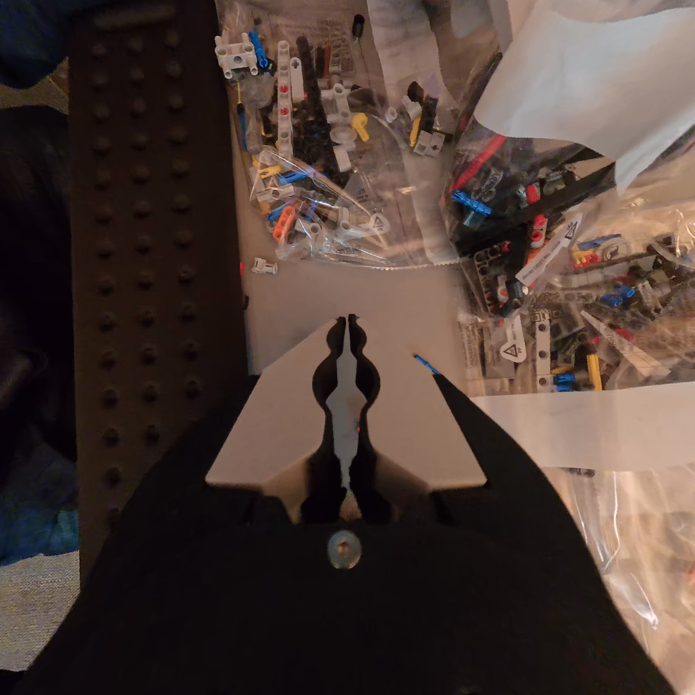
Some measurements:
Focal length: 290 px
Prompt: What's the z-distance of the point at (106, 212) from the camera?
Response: ~17.4 cm

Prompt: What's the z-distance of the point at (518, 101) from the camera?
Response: ~10.1 cm

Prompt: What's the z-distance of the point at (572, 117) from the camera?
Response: ~10.1 cm

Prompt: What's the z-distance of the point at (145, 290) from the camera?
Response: ~16.9 cm

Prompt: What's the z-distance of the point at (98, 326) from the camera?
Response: ~16.9 cm

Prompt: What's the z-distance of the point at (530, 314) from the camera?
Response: ~17.6 cm

